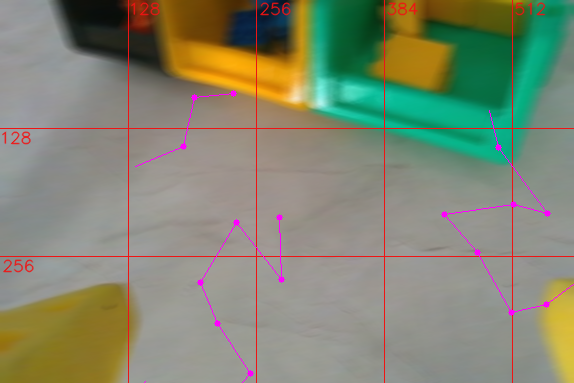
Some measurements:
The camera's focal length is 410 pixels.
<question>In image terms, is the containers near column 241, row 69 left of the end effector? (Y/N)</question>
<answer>Y</answer>
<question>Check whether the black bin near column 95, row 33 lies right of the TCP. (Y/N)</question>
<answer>N</answer>
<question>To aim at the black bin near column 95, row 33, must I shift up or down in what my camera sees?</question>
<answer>up</answer>
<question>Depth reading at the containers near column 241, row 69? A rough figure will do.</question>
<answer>about 27 centimeters</answer>
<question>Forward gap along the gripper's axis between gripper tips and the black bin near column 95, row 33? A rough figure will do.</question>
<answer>about 26 centimeters</answer>
